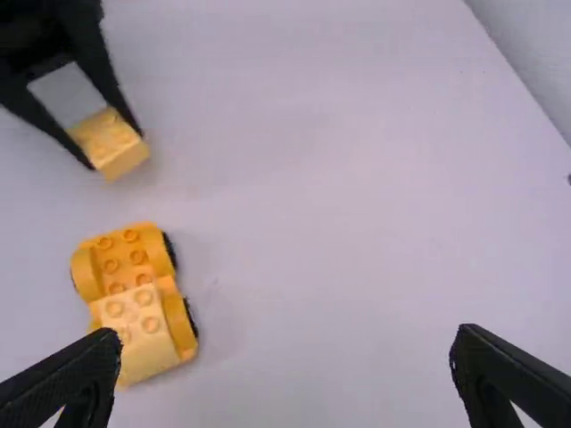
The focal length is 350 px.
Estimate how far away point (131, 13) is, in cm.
34.2
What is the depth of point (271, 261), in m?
0.259
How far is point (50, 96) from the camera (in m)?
0.289
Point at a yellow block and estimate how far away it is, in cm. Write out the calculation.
Location: (111, 144)
Endpoints: (91, 116), (131, 169)
Span in pixels = sqrt((131 - 91)**2 + (169 - 116)**2) = 66 px
Actual span ~ 4.2 cm
Distance from the camera = focal length * actual span / span in pixels = 350 * 4.2 / 66 = 22.3 cm
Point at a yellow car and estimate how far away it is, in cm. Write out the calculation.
Location: (123, 269)
Endpoints: (111, 232), (161, 371)
Span in pixels = sqrt((161 - 111)**2 + (371 - 232)**2) = 148 px
Actual span ~ 9.4 cm
Distance from the camera = focal length * actual span / span in pixels = 350 * 9.4 / 148 = 22.2 cm
